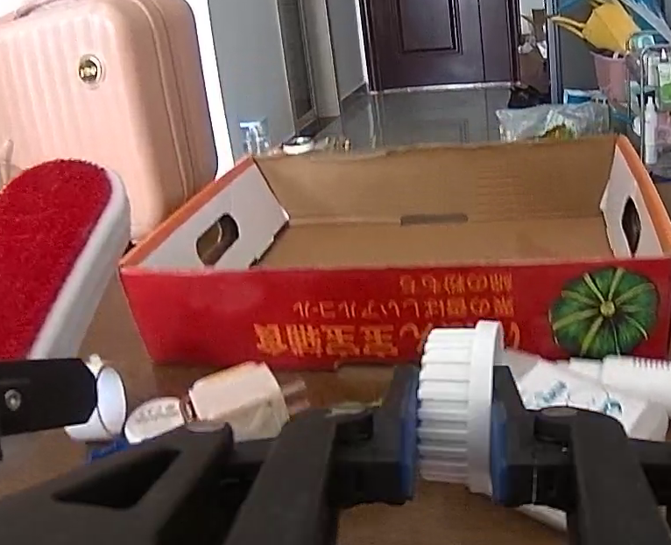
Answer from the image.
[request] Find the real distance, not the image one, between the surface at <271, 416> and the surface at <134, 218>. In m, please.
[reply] about 0.353 meters
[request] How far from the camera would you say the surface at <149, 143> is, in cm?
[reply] about 57.0 centimeters
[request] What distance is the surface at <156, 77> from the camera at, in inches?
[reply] about 22.3 inches
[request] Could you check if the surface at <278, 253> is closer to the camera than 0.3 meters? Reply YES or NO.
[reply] NO
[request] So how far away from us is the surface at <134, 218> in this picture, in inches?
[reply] about 23.8 inches
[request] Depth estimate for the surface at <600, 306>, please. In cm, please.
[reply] about 32.1 centimeters
